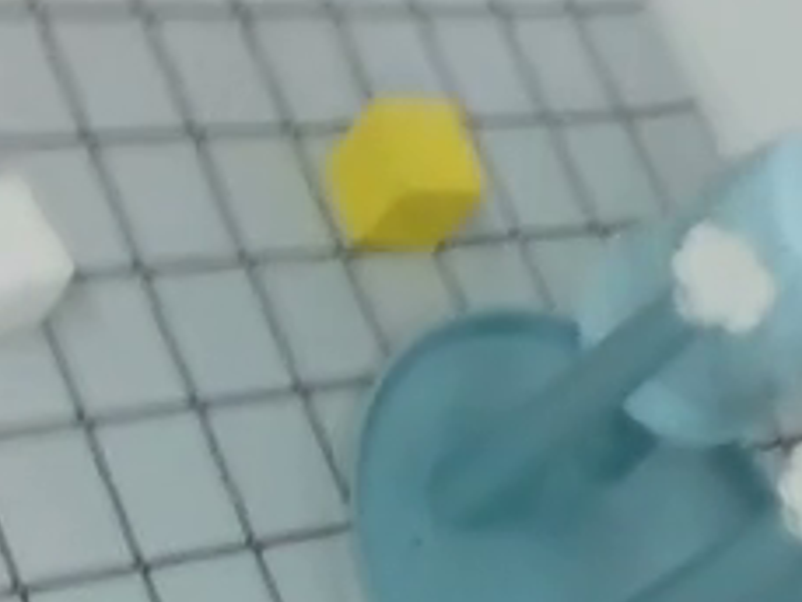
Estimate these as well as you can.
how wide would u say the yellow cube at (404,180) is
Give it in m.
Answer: I'd say 0.053 meters.
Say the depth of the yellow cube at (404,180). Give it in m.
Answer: About 0.690 meters from the camera.
